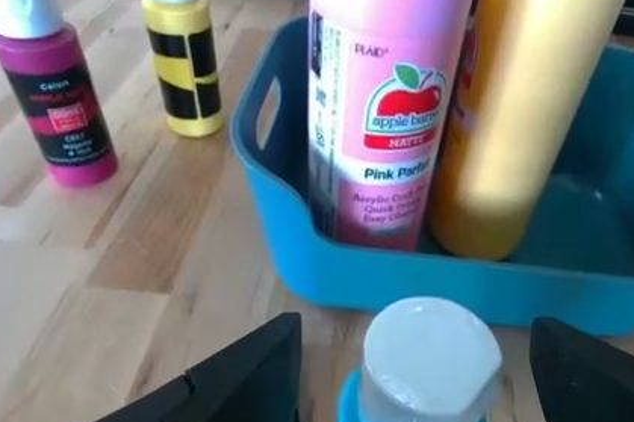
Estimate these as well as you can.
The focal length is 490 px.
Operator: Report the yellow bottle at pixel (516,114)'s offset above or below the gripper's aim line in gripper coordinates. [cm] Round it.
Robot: up 4 cm
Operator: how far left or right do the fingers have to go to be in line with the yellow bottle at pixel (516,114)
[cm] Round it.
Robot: right 4 cm
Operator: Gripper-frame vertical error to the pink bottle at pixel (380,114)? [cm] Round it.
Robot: up 5 cm
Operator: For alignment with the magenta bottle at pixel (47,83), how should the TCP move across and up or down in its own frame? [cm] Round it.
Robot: left 16 cm; up 6 cm
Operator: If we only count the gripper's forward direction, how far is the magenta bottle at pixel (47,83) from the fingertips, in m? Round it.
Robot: about 0.13 m
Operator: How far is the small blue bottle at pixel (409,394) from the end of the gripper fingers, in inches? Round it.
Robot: about 1 in
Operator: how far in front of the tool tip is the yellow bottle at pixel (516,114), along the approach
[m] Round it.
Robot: about 0.10 m
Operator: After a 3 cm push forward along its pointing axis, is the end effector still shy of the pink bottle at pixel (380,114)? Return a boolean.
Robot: true
